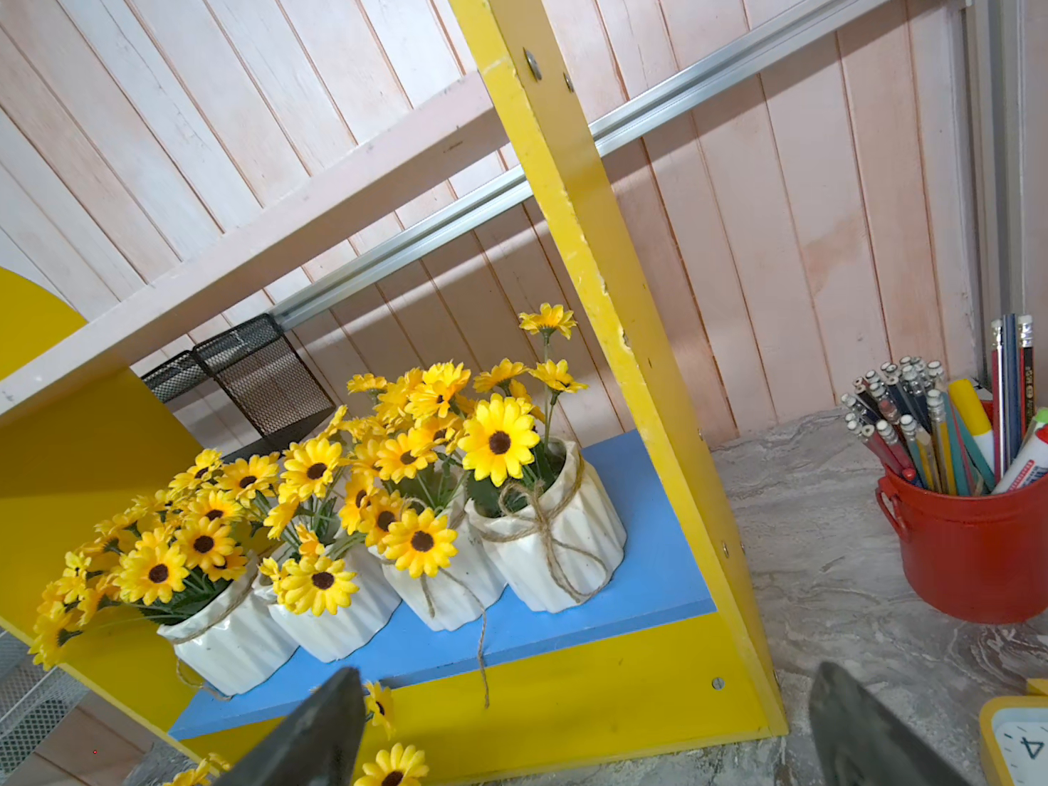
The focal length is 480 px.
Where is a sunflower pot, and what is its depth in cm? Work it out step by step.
Position in the image: (558, 574)
Opposite edges: (499, 570), (609, 497)
Span in the image = √((609 − 499)² + (570 − 497)²) = 132 px
Real span ≈ 8.4 cm
Depth = focal length × real span ÷ span in the image = 480 × 8.4 ÷ 132 = 30.5 cm
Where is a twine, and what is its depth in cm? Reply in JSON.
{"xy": [544, 517], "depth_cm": 28.8}
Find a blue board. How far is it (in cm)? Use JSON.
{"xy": [658, 591], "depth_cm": 30.4}
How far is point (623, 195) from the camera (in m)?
0.518
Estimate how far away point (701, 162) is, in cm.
49.2
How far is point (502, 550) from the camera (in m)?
0.305
